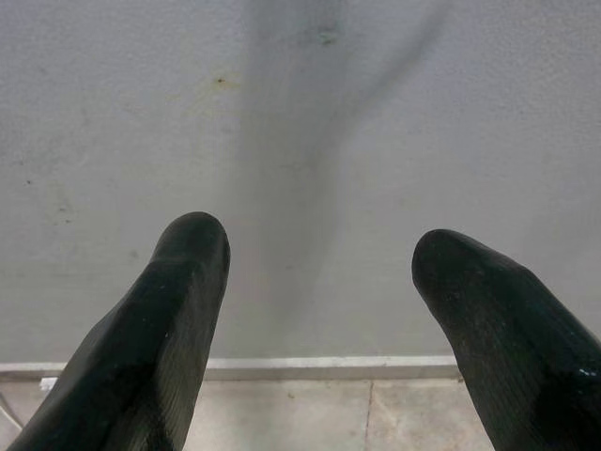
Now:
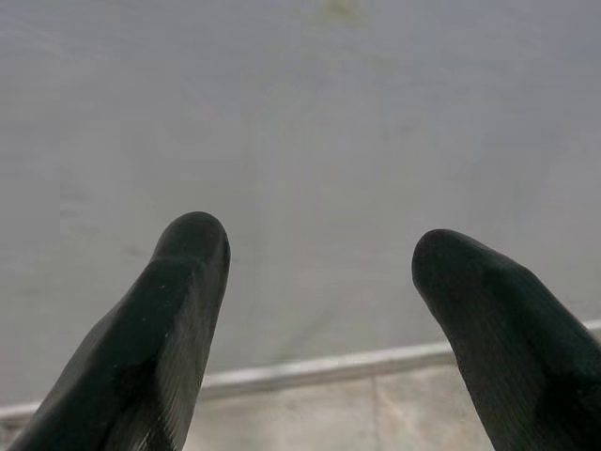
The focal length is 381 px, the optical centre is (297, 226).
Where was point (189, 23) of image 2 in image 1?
[135, 82]
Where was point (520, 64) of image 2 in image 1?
[431, 107]
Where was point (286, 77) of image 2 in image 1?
[219, 120]
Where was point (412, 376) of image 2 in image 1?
[410, 385]
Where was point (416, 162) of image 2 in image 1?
[353, 188]
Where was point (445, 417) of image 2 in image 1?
[438, 430]
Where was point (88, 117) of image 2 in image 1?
[76, 148]
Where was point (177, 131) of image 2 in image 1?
[141, 159]
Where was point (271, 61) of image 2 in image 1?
[204, 108]
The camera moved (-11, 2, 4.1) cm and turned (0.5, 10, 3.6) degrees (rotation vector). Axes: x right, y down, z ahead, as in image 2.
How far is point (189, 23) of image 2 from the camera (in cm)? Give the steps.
Match in image 1: (135, 82)
Lens distortion: small
With the camera's turn undone = (135, 82) rotated by (-0.5, -10, -3.6) degrees = (40, 85)
Parallax in x = 40 − 189 = -149 px
Pixels from centre = 40 − 297 = -257 px
Depth = (focal length × move right − pixels from centre × move ahead) / parallax = (381 × (-11) − (-257) × 4.1) / (-149) = (-4191 − (-1053.7)) / (-149) = -3137.3 / (-149) = 21.1 cm
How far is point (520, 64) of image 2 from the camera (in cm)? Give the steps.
Match in image 1: (431, 107)
Lens distortion: too large to triangulate
Depth by eye ≈ 25.8 cm
